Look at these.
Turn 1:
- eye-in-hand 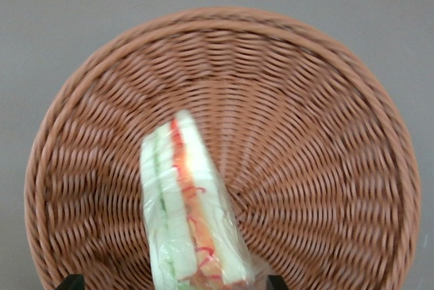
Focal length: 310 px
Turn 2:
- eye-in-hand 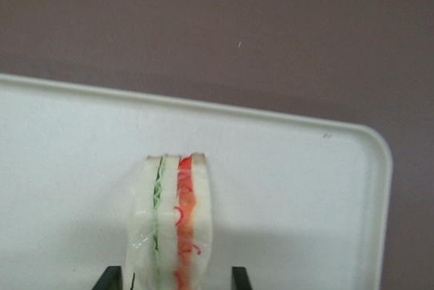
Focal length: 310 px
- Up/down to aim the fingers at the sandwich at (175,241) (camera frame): up
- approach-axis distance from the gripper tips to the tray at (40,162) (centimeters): 7.5
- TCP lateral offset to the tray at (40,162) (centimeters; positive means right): -10.7
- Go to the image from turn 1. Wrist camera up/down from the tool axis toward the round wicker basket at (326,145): up
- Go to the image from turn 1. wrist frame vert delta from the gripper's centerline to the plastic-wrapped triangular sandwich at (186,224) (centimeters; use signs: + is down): -2.6
